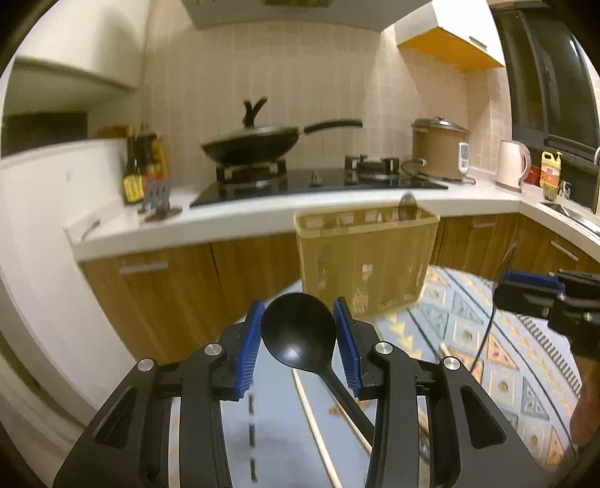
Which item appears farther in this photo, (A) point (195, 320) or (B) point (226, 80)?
(B) point (226, 80)

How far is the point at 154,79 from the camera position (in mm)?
655

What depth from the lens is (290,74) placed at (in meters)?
0.779

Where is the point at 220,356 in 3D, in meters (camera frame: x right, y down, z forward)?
(-0.029, 0.039, 0.074)

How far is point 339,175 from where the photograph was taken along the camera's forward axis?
69.0 cm

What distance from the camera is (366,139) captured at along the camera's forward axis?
0.961 m

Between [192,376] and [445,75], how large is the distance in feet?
5.094

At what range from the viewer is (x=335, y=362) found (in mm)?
253

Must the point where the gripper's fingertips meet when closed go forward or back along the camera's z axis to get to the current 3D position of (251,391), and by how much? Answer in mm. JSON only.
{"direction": "forward", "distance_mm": 91}

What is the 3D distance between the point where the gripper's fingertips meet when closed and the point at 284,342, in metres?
0.026

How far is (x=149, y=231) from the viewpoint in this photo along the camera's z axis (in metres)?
0.395

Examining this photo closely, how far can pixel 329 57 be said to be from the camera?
76.1 cm

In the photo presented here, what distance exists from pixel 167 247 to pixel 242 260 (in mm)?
165

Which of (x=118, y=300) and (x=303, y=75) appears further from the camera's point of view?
(x=303, y=75)

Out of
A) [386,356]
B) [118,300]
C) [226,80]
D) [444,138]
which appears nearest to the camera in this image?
[386,356]

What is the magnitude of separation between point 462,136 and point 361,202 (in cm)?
64.3

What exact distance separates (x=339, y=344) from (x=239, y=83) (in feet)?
3.368

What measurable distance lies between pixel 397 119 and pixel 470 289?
3.118ft

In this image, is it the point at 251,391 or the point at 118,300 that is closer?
the point at 251,391

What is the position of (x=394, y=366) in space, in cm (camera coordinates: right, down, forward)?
(3.2, 4.0, 6.6)

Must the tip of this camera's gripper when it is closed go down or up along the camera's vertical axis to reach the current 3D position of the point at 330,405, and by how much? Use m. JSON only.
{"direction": "down", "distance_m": 0.130}

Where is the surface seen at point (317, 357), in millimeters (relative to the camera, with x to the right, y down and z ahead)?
(9, 54, 105)

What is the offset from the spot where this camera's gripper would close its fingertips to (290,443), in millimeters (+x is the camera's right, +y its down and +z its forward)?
(-9, 153, 33)

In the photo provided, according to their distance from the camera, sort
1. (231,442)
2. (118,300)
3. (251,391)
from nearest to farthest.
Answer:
(231,442) < (251,391) < (118,300)

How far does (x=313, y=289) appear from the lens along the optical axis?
0.277m

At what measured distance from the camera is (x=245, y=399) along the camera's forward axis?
0.211m

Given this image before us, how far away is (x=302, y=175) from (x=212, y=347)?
0.722m
